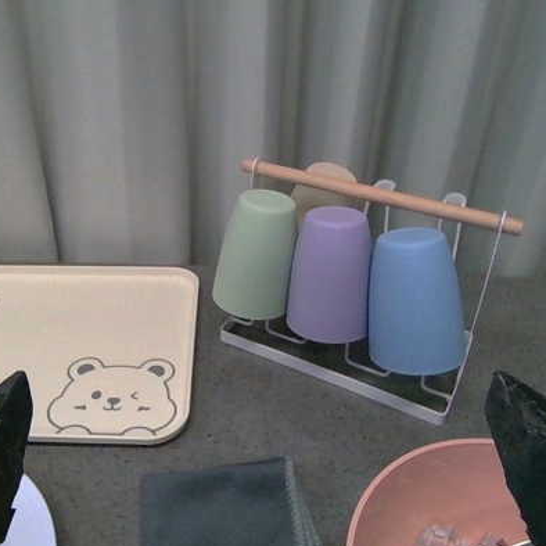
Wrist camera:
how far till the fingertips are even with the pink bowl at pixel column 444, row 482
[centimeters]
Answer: Roughly 15.1 cm.
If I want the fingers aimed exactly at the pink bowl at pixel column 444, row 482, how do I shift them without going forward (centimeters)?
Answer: Right 14.1 cm and down 22.0 cm.
